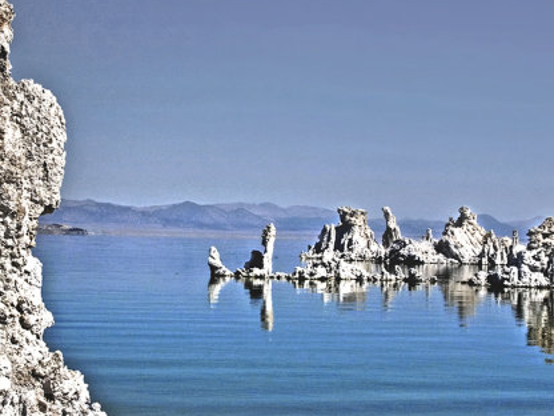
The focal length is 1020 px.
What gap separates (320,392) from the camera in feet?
81.2

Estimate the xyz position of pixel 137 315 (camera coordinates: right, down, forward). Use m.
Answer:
(-5.72, 4.41, 41.92)

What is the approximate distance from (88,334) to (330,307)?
19525 millimetres

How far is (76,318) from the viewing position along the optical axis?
3931 centimetres

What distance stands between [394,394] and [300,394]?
2354 mm

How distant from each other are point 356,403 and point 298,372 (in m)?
5.16

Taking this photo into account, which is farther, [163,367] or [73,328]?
[73,328]

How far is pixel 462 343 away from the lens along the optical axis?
37.3 meters

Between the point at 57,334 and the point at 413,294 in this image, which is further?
the point at 413,294

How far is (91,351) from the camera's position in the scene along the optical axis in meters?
30.0

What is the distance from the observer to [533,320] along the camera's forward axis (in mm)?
48094

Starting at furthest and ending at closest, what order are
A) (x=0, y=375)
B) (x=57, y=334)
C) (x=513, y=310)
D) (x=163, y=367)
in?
1. (x=513, y=310)
2. (x=57, y=334)
3. (x=163, y=367)
4. (x=0, y=375)

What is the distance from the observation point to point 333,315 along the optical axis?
47170 mm

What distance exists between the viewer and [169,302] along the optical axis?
49664 millimetres

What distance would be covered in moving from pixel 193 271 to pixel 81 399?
6770 centimetres

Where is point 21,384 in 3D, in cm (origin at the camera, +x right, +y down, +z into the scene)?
(-290, 201, 1163)

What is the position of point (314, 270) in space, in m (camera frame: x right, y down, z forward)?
(2.72, 4.44, 72.85)

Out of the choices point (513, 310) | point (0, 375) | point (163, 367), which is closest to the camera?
point (0, 375)

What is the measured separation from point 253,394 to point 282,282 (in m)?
45.7

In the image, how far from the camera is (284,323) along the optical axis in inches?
1680

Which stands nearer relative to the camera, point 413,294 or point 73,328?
point 73,328

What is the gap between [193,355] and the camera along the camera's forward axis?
30470mm

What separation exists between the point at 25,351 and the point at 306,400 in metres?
12.6
